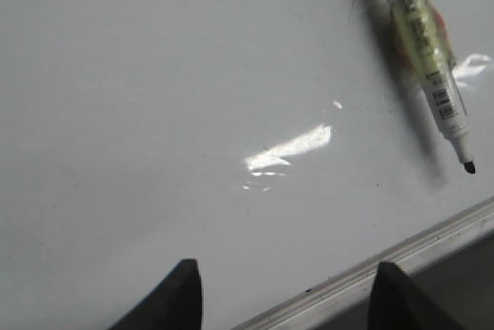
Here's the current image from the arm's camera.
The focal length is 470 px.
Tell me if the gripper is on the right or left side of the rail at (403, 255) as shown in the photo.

left

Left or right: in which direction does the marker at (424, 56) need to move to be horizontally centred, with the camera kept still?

left

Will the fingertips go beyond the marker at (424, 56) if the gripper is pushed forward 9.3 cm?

no

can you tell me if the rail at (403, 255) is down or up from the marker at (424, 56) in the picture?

down

